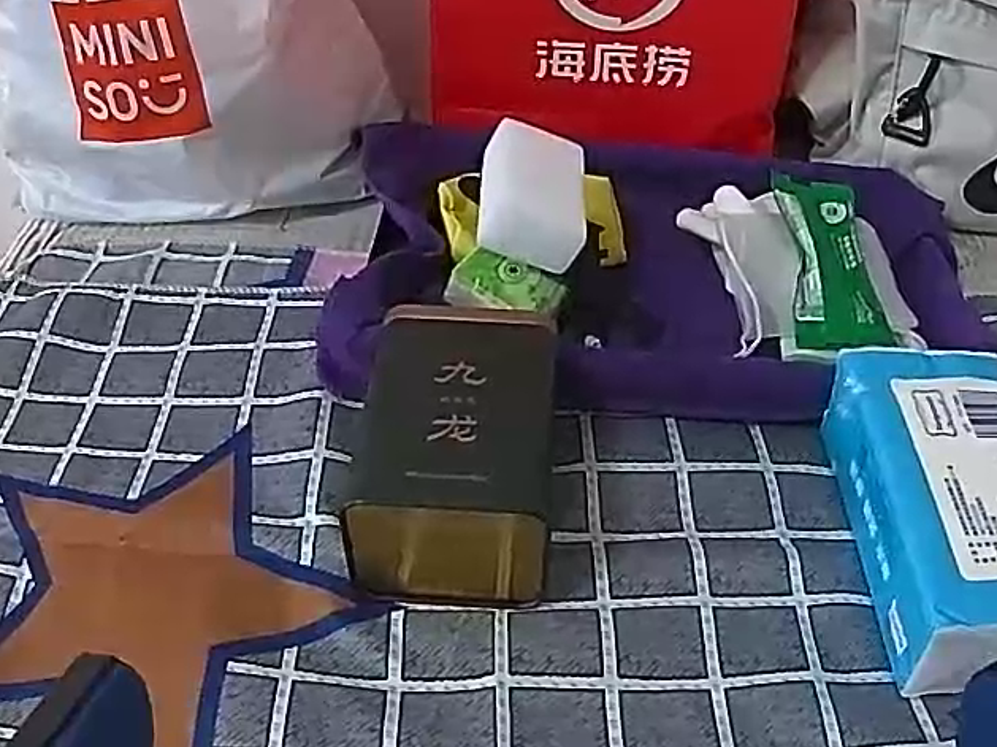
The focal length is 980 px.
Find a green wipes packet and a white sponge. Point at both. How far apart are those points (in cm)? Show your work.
Green wipes packet: at (839, 306), depth ≈ 49.9 cm
White sponge: at (531, 213), depth ≈ 48.7 cm
Offset across the image ≈ 16.8 cm
Depth offset = 49.9 − 48.7 = 1.2 cm
Straight-line distance = √(offset across the image² + depth offset²) = √(16.8² + 1.2²) = 16.8 cm
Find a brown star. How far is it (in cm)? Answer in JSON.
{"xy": [160, 586], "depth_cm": 38.6}
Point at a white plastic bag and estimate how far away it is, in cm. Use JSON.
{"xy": [187, 62], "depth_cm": 47.7}
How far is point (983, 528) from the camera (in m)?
0.368
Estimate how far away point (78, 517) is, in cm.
40.6
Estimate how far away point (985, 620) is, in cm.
33.9
